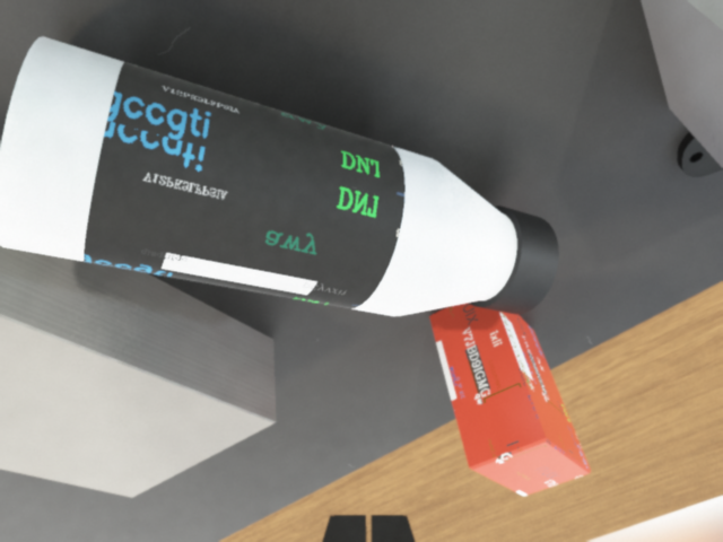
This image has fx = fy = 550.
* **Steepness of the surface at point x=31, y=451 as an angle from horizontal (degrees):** 0
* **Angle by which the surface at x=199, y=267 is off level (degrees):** 11
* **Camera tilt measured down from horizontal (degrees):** 41
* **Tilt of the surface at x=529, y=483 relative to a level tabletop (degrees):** 0
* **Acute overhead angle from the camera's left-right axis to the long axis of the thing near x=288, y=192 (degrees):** 25
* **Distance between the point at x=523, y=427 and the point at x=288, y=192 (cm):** 11
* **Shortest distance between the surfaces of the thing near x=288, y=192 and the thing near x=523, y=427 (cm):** 2
